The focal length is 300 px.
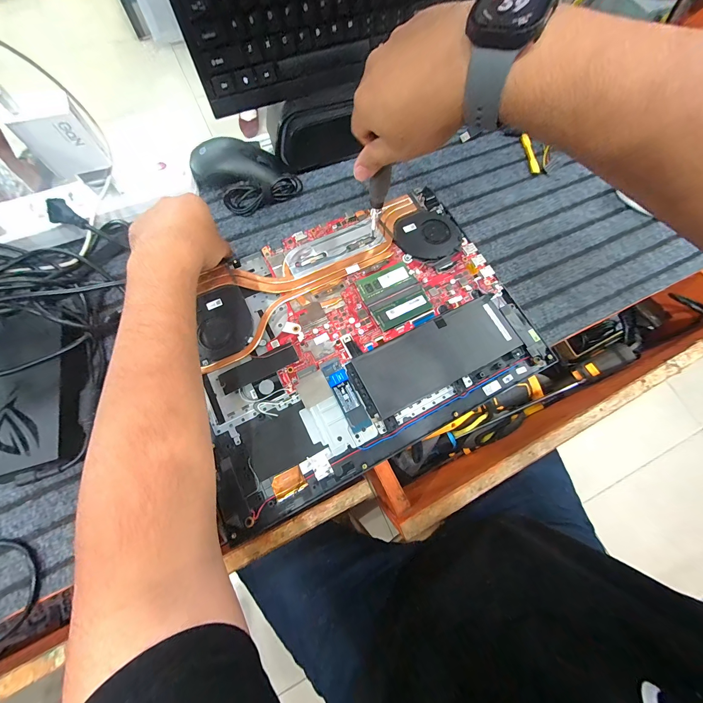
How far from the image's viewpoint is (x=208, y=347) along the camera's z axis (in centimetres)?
33.3

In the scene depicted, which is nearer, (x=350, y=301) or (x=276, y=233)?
(x=350, y=301)

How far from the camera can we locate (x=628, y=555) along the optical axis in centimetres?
109.7

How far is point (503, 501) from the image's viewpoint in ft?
1.605

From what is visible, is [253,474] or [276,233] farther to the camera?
[276,233]

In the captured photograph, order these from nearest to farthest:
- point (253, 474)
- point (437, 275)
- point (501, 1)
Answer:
1. point (501, 1)
2. point (253, 474)
3. point (437, 275)

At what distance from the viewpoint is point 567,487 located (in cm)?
53.1

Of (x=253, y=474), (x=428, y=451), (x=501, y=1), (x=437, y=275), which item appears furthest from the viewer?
(x=428, y=451)

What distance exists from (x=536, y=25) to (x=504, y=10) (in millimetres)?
20

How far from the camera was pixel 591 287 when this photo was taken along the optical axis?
15.94 inches

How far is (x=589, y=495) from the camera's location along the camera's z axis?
1.189 meters

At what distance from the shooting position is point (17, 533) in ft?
0.938

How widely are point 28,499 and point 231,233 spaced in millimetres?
358

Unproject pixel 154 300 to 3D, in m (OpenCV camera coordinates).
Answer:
(-0.149, -0.039, 0.228)

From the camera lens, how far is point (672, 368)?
14.96 inches

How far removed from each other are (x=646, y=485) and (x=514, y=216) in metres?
1.356

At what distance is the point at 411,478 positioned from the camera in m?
0.420

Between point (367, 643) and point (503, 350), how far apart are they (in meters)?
0.403

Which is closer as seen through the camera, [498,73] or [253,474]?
[498,73]

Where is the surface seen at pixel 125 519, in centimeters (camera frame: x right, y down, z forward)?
(-12.8, 9.6, 17.2)

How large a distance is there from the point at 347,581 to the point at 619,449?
1.345m

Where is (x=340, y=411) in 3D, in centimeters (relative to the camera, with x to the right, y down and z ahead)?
(-1.1, 6.3, 31.7)

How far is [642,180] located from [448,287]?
0.206 metres
